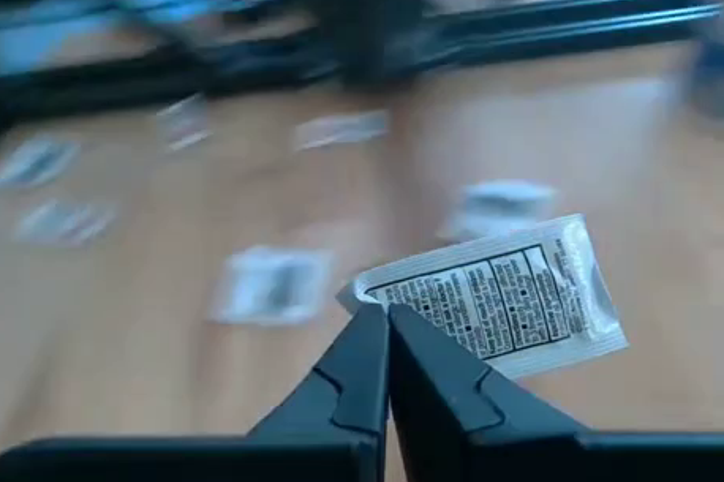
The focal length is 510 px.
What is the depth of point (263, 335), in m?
0.308
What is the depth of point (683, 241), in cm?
32.5
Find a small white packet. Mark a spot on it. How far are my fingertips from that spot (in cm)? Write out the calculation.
Where the fingertips would meet: pixel (394, 322), depth ≈ 10.9 cm
Small white packet: pixel (272, 289), depth ≈ 33.0 cm
Forward = object depth − fingertip depth = 33.0 − 10.9 = 22.1 cm
Right of the fingertips ≈ -5.7 cm
Down from the fingertips ≈ 1.6 cm
Distance = √(forward² + right² + down²) = √(22.1² + (-5.7)² + 1.6²) = 22.9 cm
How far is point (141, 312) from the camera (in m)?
0.328
